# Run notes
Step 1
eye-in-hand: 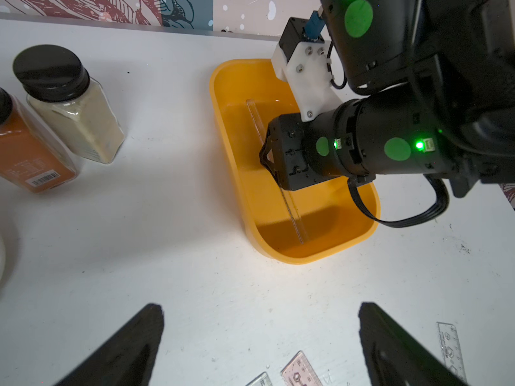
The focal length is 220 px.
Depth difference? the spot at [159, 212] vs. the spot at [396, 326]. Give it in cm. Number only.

17.3

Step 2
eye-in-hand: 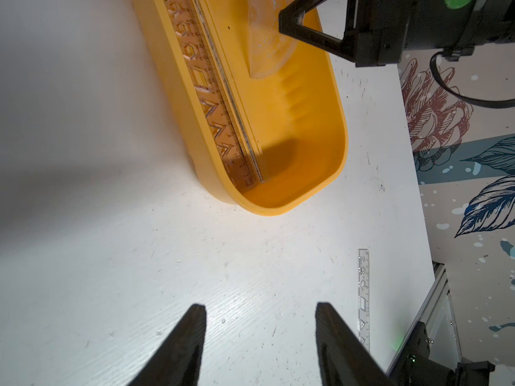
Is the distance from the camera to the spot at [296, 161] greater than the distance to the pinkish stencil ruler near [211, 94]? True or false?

true

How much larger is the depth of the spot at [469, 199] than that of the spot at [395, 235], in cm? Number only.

8.9

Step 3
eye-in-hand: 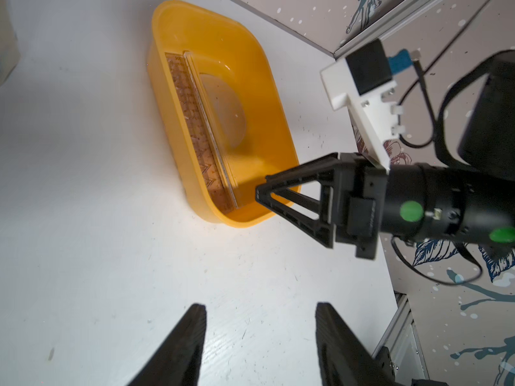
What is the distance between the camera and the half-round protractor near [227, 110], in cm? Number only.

33.0

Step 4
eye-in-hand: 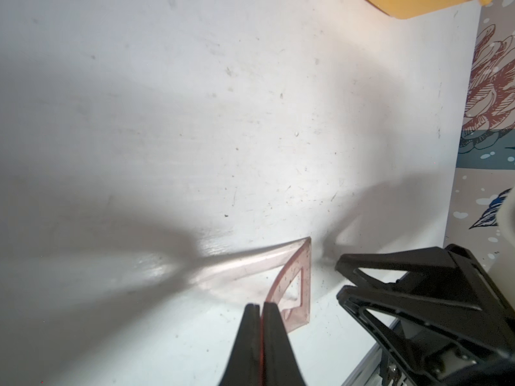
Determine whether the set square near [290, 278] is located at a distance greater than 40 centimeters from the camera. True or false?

false

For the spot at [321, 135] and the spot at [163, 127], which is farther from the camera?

spot at [321, 135]

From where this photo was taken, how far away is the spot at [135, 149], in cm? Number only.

8.3

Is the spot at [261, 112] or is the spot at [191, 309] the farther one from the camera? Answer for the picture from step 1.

spot at [261, 112]

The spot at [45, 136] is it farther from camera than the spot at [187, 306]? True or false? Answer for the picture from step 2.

false

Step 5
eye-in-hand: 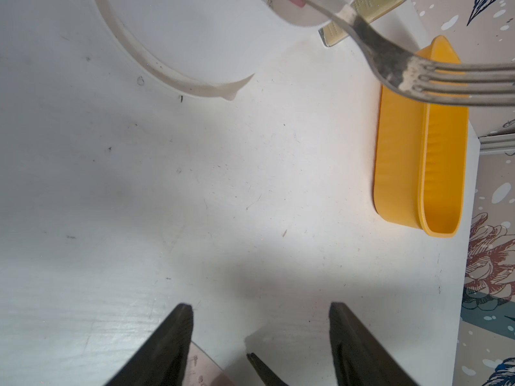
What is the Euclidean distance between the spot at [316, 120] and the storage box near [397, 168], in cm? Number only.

12.5

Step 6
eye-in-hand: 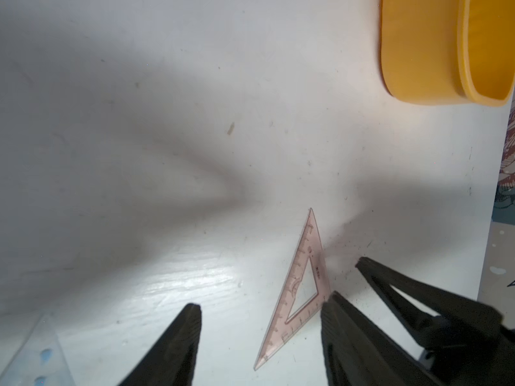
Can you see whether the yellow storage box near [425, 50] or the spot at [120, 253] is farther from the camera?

yellow storage box near [425, 50]

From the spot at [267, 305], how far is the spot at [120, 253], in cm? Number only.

10.6

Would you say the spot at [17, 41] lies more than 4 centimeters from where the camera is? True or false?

true

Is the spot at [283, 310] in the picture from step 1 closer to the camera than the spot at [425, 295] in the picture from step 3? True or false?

true

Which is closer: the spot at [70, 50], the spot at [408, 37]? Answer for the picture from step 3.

spot at [70, 50]

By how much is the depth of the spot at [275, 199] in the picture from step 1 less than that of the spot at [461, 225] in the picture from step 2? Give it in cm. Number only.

25.8

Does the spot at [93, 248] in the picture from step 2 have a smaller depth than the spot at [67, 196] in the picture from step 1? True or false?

true

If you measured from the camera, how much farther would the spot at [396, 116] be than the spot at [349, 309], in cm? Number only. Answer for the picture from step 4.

6.2

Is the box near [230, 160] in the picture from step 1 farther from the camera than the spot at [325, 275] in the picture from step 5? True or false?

false

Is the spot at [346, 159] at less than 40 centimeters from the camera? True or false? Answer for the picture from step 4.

true

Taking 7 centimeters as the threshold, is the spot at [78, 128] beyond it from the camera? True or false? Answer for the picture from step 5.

true

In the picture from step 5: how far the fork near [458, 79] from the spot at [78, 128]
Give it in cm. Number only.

19.4

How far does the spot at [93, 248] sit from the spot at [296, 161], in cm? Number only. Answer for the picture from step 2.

21.0

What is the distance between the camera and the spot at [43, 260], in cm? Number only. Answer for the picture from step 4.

7.3

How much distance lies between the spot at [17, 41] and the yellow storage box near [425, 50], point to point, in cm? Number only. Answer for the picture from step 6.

23.6

